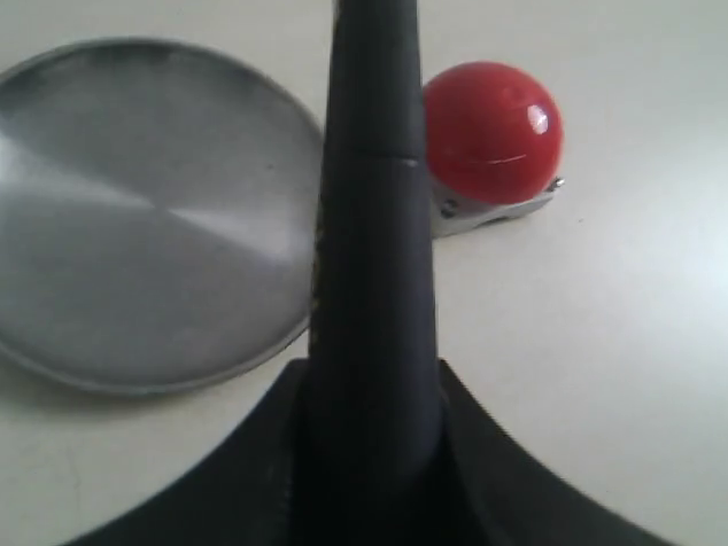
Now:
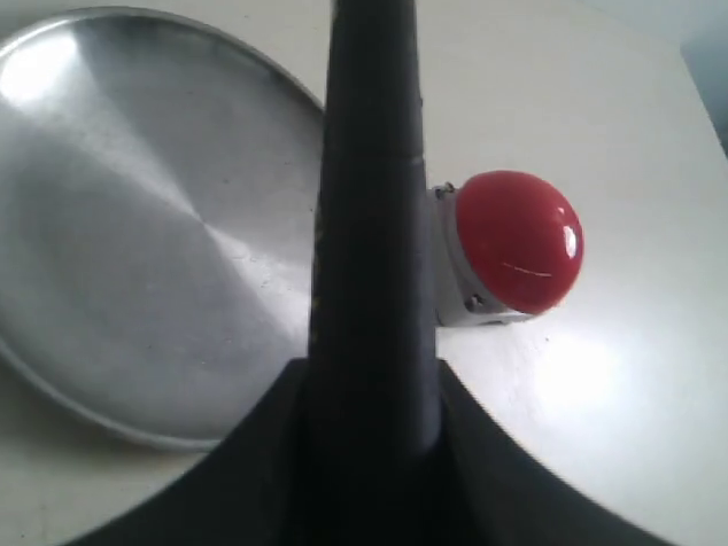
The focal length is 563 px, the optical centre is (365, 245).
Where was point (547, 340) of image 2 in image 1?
[582, 218]
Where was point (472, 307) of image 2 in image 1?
[450, 214]
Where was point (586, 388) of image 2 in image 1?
[645, 258]
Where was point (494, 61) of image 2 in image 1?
out of view
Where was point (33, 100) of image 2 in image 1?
out of view
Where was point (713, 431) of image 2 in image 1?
out of view
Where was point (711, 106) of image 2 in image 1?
out of view
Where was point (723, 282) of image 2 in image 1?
out of view
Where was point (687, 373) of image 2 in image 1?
out of view
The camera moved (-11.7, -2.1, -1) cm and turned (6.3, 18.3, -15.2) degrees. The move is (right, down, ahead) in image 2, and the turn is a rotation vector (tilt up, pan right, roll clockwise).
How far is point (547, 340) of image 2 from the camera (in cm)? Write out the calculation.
In image 1: (582, 218)
Lens distortion: small
Without the rotation = (582, 218) rotated by (-6.3, -18.3, 15.2) degrees = (386, 311)
Shift in x = 386 - 547 = -161 px
Pixels from centre = 386 - 365 = 21 px
Depth = (focal length · move right - pixels from centre · move ahead) / shift = (563 · (-11.7) - 21 · (-1)) / (-161) = (-6587.1 - (-21)) / (-161) = -6566.1 / (-161) = 40.8 cm
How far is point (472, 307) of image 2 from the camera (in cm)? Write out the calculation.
In image 1: (450, 214)
Lens distortion: small
Without the rotation = (450, 214) rotated by (-6.3, -18.3, 15.2) degrees = (267, 275)
Shift in x = 267 - 472 = -205 px
Pixels from centre = 267 - 365 = -98 px
Depth = (focal length · move right - pixels from centre · move ahead) / shift = (563 · (-11.7) - (-98) · (-1)) / (-205) = (-6587.1 - 98) / (-205) = -6685.1 / (-205) = 32.6 cm
